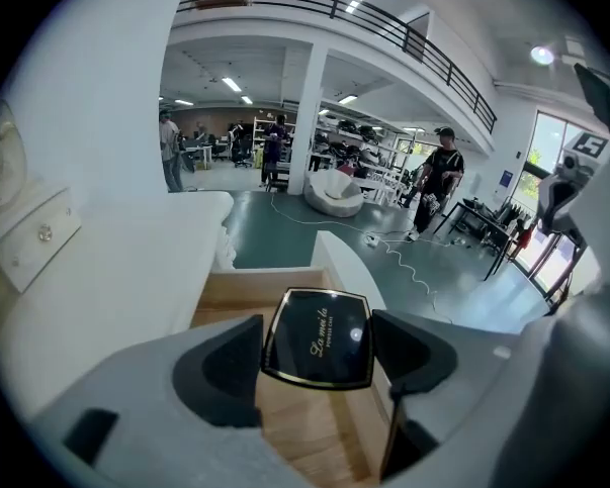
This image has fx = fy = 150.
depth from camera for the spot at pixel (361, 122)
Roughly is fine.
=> 223 cm.
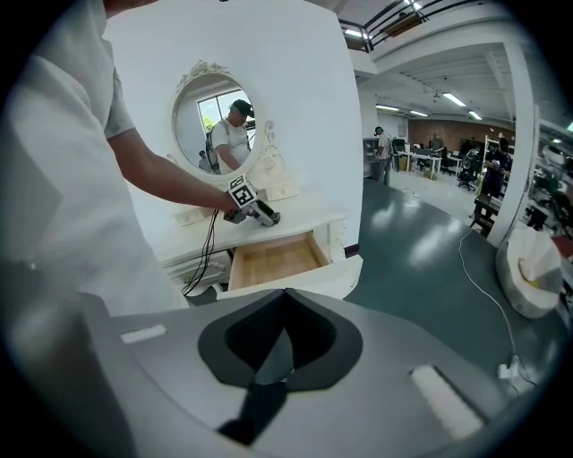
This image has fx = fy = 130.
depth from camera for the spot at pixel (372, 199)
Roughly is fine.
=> 238 cm.
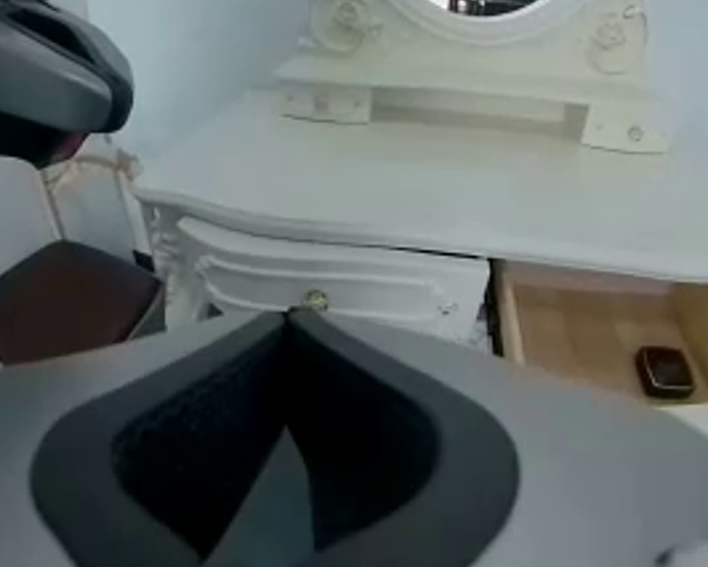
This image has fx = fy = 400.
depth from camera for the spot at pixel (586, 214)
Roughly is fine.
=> 53 cm.
